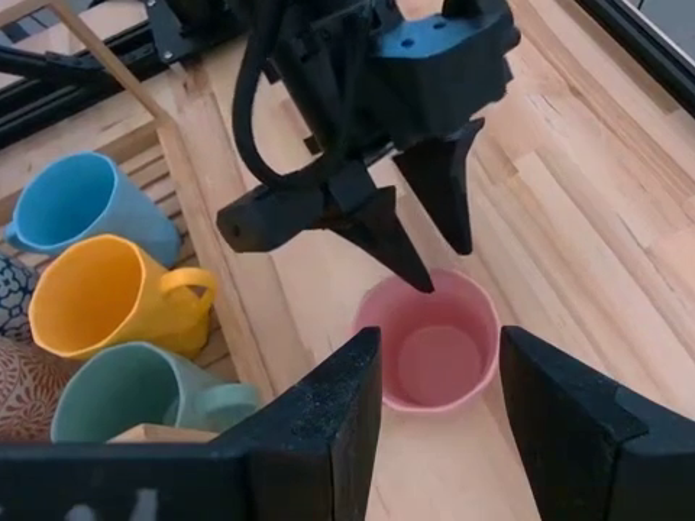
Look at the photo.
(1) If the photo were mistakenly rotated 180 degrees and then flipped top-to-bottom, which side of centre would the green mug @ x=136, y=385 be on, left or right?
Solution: right
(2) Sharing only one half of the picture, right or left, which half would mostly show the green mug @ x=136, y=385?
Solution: left
